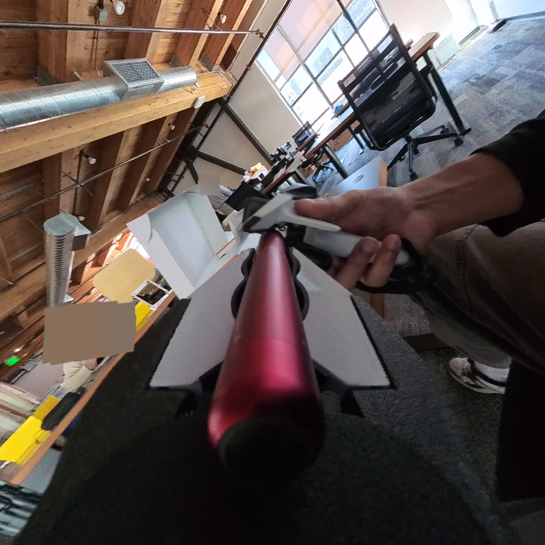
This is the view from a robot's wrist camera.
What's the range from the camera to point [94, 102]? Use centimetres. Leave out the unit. 265
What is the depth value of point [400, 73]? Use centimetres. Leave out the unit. 167
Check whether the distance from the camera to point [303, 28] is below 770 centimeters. Yes
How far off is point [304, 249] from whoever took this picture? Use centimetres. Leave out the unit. 22
